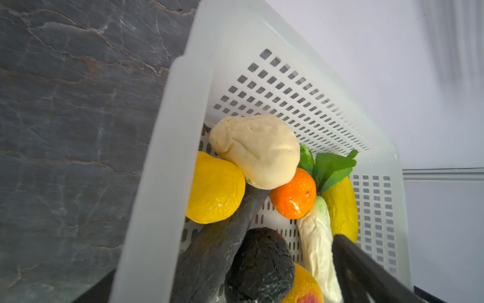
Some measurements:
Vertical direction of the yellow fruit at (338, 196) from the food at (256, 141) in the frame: down
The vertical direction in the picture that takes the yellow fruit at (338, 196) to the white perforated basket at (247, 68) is up.
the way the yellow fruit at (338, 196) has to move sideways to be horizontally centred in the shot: left.
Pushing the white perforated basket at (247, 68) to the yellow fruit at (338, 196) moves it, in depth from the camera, farther
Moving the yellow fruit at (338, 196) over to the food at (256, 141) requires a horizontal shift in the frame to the left.
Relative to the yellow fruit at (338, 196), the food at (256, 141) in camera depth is closer.
